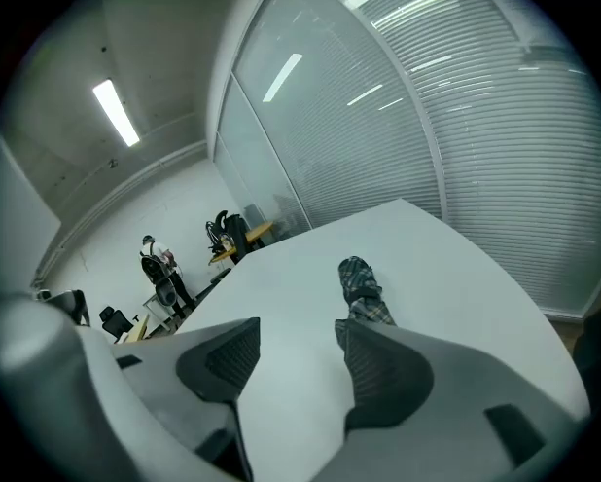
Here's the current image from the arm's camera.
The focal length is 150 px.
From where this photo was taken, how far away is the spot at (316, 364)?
194 millimeters from the camera.
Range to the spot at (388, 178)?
I'd estimate 658 millimeters.
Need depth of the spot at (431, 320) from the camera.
Roughly 160 millimeters.
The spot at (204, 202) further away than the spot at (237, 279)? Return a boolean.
true
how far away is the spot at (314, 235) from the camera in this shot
Looks like 691 millimeters.
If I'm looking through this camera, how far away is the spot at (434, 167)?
It's roughly 462 millimeters from the lens.
